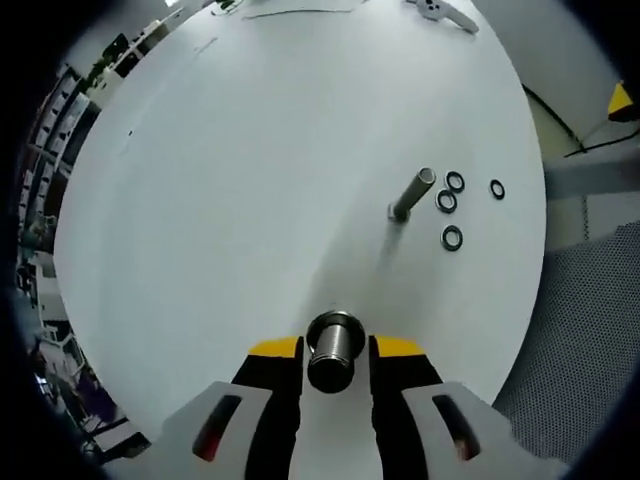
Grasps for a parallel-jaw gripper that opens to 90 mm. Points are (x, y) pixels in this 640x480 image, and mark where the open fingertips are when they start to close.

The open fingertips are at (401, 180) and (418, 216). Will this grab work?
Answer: Yes

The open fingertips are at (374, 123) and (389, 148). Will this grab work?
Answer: No

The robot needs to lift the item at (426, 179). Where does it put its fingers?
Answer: [[400, 181], [416, 215]]

